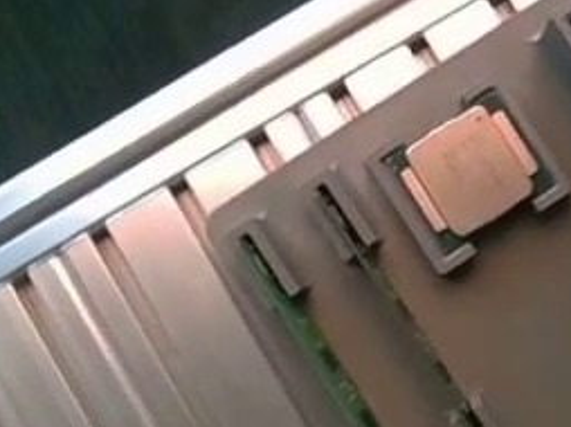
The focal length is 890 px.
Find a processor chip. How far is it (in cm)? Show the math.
Position in the image: (468, 171)
Edge pixels: (418, 203), (523, 138)
Size in the image = sqrt((523 - 418)**2 + (203 - 138)**2) = 123 px
Physical size ~ 5.0 cm
Distance = focal length * physical size / size in the image = 890 * 5.0 / 123 = 36.2 cm
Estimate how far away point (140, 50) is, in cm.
123.1
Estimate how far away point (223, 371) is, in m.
0.378
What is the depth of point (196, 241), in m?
0.381
